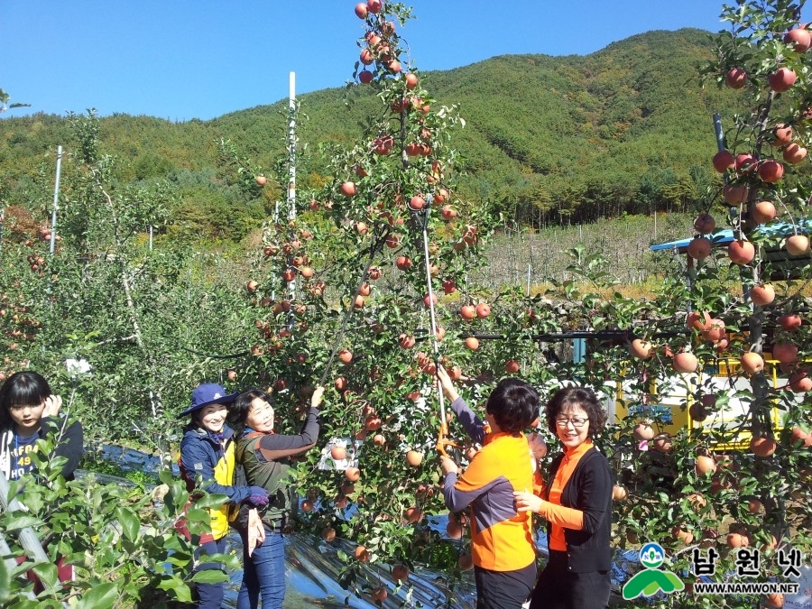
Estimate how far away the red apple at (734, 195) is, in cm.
229.1
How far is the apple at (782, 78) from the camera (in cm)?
215.8
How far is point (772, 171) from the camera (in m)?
2.23
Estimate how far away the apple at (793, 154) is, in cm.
225.2
